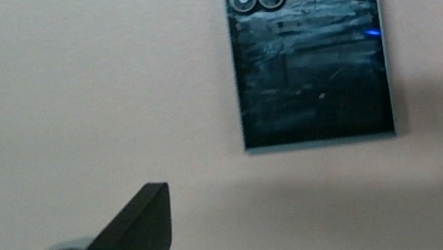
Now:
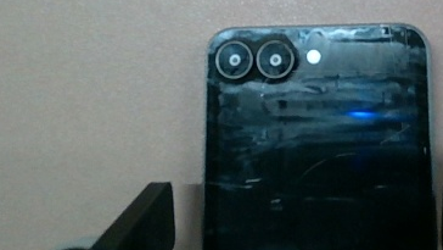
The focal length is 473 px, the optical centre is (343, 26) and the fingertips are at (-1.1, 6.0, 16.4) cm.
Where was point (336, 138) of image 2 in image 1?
[319, 42]
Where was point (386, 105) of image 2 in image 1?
[350, 16]
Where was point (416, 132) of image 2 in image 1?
[372, 31]
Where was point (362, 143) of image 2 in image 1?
[336, 43]
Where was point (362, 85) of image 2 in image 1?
[332, 5]
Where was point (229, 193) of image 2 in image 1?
[253, 87]
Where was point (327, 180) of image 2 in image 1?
[316, 71]
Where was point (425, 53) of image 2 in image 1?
out of view
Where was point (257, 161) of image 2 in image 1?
[269, 64]
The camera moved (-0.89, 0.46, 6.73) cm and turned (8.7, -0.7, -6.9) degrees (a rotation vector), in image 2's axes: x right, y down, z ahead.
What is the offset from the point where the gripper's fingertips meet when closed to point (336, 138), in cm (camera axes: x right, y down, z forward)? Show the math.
In image 1: (319, 42)
Lens distortion: small
With the camera's turn undone = (319, 42) rotated by (-8.7, 0.7, 6.9) degrees = (318, 112)
Shift in y = 112 - 138 = -26 px
Pixels from centre = 112 - 26 = 86 px
Depth = (focal length * move down - pixels from centre * move ahead) / shift = (473 * 0.46 - 86 * 6.73) / (-26) = (217.58 - 578.78) / (-26) = -361.2 / (-26) = 13.9 cm
Right of the camera = (x - centre x) * depth / focal length = (336 - 343) * 13.9 / 473 = -0.2 cm
Down from the camera = (y - centre y) * depth / focal length = (138 - 26) * 13.9 / 473 = 3.3 cm
Offset = (right, down, depth) - fingertips = (-0.2, 3.3, 13.9) - (-1.1, 6.0, 16.4) = (0.9, -2.7, -2.5) cm
Between the fingers? no
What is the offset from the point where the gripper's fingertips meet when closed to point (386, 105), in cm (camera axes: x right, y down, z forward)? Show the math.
In image 1: (350, 16)
Lens distortion: small
With the camera's turn undone = (350, 16) rotated by (-8.7, 0.7, 6.9) degrees = (353, 89)
Shift in x = 353 - 386 = -33 px
Pixels from centre = 353 - 343 = 10 px
Depth = (focal length * move right - pixels from centre * move ahead) / shift = (473 * (-0.89) - 10 * 6.73) / (-33) = (-420.97 - 67.3) / (-33) = -488.27 / (-33) = 14.8 cm
Right of the camera = (x - centre x) * depth / focal length = (386 - 343) * 14.8 / 473 = 1.3 cm
Down from the camera = (y - centre y) * depth / focal length = (105 - 26) * 14.8 / 473 = 2.5 cm
Offset = (right, down, depth) - fingertips = (1.3, 2.5, 14.8) - (-1.1, 6.0, 16.4) = (2.4, -3.5, -1.6) cm
Between the fingers? no
